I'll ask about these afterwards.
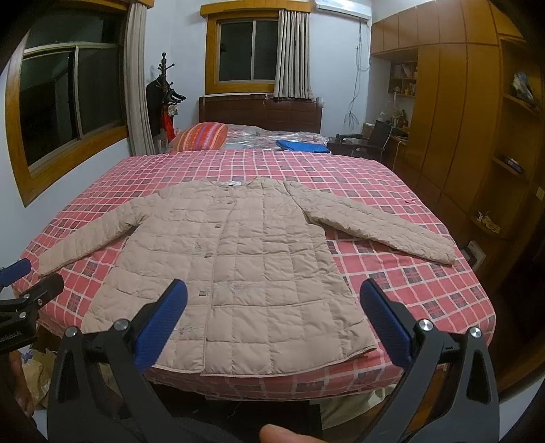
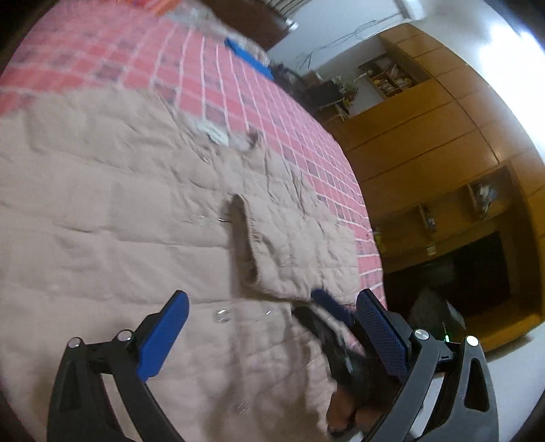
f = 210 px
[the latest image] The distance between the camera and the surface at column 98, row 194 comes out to 13 centimetres.
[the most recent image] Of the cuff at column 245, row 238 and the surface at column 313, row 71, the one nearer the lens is the cuff at column 245, row 238.
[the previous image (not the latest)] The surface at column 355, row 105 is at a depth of 277 centimetres.
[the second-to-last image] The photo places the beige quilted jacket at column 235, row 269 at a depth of 40 centimetres.
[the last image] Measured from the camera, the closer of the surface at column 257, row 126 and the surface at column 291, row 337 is the surface at column 291, row 337.
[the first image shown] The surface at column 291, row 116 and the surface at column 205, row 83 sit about 147 centimetres from each other.
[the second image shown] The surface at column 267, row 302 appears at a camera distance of 23 centimetres.
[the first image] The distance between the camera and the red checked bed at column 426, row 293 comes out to 37 centimetres.
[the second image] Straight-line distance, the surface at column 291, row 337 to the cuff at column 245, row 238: 14 centimetres.
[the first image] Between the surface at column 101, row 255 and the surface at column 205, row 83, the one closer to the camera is the surface at column 101, row 255.
